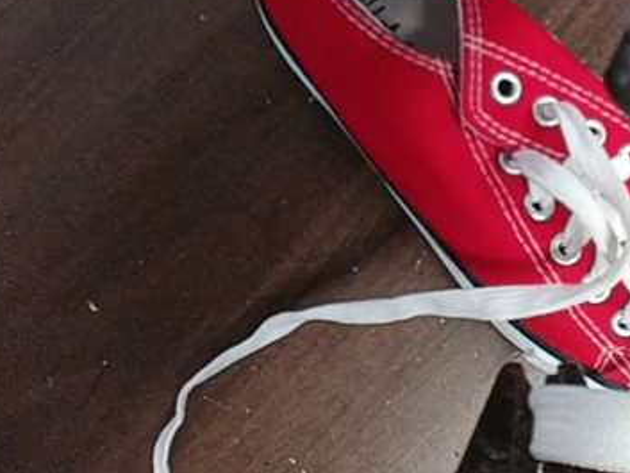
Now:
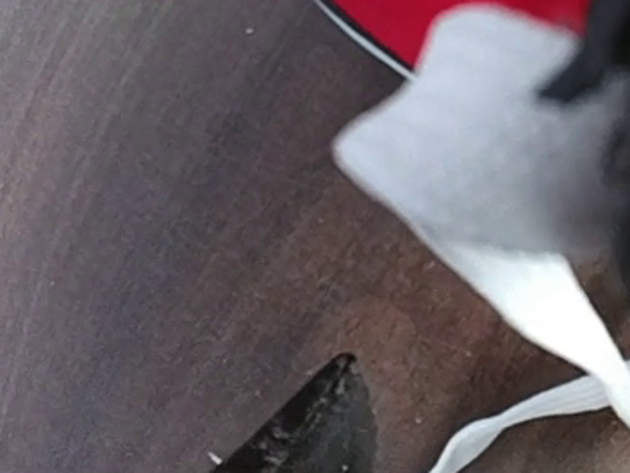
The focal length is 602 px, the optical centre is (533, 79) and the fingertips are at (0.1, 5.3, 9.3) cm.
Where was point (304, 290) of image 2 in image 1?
[195, 198]
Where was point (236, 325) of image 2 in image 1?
[138, 212]
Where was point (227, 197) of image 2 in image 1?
[157, 123]
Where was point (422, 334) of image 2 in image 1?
[265, 244]
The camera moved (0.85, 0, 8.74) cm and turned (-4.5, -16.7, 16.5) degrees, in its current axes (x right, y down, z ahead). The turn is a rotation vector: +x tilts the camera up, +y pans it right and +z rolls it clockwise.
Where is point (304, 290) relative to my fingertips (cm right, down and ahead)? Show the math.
Same point in image 1: (195, 198)
Lens distortion: too large to triangulate
Depth by eye: about 13.5 cm
Right of the camera: about -5.6 cm
Down from the camera: about 5.2 cm
Offset = (right, down, depth) - fingertips = (-5.6, 5.2, 13.5) - (0.1, 5.3, 9.3) = (-5.7, -0.1, 4.2) cm
Between the fingers? no
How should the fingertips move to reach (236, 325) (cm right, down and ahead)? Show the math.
Same point in image 1: (138, 212)
Lens distortion: too large to triangulate
Depth by eye: about 13.5 cm
Right of the camera: about -7.7 cm
Down from the camera: about 6.4 cm
Offset = (right, down, depth) - fingertips = (-7.7, 6.4, 13.5) - (0.1, 5.3, 9.3) = (-7.8, 1.1, 4.2) cm
Between the fingers? no
